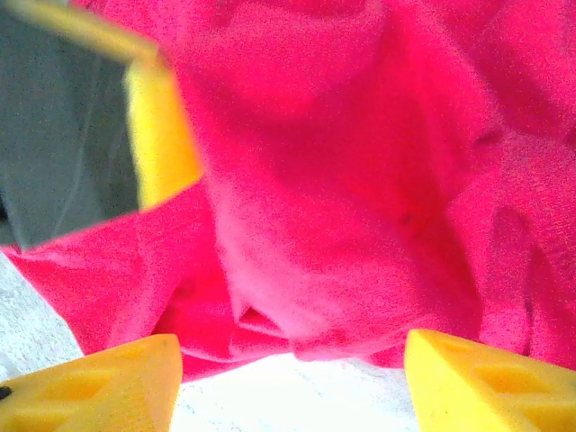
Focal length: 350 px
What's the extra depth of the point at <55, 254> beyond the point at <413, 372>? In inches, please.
8.0 inches

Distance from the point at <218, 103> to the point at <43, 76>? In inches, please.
1.6 inches

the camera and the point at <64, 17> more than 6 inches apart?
no

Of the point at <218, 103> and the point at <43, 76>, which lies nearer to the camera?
the point at <43, 76>

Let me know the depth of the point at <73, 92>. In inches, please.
2.9 inches

